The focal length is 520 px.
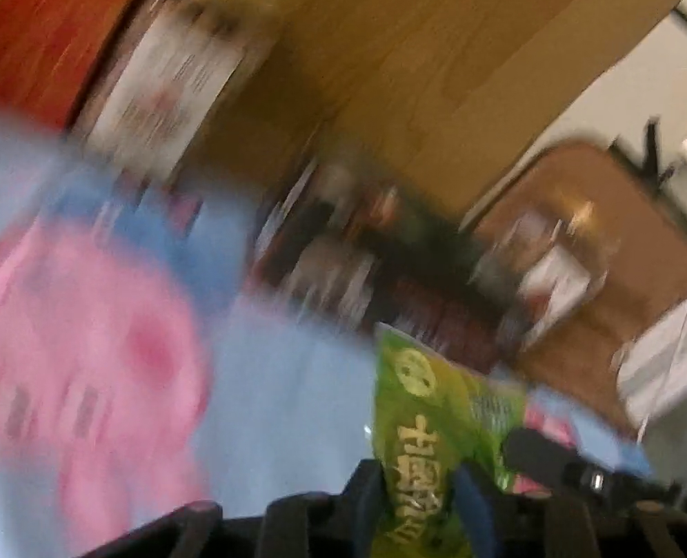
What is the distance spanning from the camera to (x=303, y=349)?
300 millimetres

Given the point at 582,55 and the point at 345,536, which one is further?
the point at 582,55

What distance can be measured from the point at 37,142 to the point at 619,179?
549mm

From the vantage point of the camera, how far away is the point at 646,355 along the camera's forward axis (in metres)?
0.682

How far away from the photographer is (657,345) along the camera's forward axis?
67.2 centimetres

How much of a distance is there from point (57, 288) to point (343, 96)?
1.048ft

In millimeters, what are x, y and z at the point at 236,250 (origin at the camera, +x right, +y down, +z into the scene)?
(-71, -20, 337)

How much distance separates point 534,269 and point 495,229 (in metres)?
0.094

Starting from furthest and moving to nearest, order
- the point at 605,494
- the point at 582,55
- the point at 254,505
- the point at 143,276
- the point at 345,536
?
the point at 582,55 > the point at 143,276 > the point at 254,505 > the point at 605,494 > the point at 345,536

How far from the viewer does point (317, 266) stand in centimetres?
31.7

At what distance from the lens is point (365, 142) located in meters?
0.483

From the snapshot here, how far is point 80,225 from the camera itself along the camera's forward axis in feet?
0.837

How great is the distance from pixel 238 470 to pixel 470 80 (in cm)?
39.7

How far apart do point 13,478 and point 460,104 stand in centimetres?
45.7

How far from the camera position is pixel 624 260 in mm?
581

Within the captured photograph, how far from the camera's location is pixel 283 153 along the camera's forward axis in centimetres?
46.6

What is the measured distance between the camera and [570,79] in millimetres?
450

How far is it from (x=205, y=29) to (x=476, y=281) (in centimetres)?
23.8

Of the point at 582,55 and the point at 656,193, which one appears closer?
the point at 582,55

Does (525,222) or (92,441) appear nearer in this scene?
(92,441)

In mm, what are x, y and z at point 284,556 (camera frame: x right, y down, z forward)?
(-11, 43, 73)

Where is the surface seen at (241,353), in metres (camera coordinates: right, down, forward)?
(-0.054, 0.038, 0.265)

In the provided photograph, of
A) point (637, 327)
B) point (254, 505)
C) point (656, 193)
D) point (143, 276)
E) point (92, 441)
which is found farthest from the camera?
point (637, 327)
